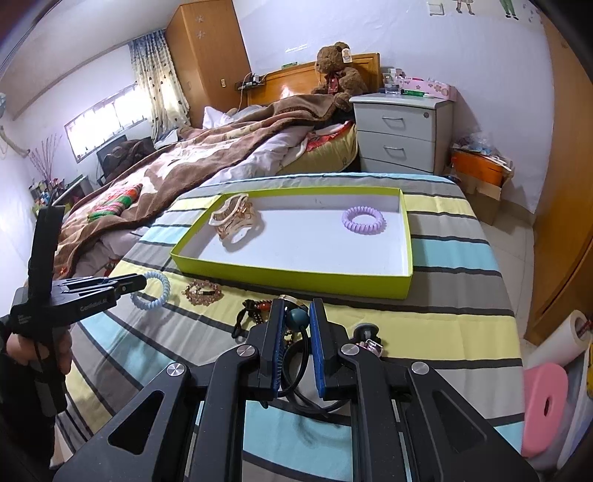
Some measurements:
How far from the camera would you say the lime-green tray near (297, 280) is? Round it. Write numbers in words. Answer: twenty-one centimetres
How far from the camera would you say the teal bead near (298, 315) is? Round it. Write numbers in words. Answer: twelve centimetres
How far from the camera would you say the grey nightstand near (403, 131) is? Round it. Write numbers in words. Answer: seventy-nine centimetres
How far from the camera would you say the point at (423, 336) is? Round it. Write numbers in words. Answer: sixteen centimetres
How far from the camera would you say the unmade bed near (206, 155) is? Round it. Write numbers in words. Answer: ninety-eight centimetres
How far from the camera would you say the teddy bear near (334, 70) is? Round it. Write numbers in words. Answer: ninety-four centimetres
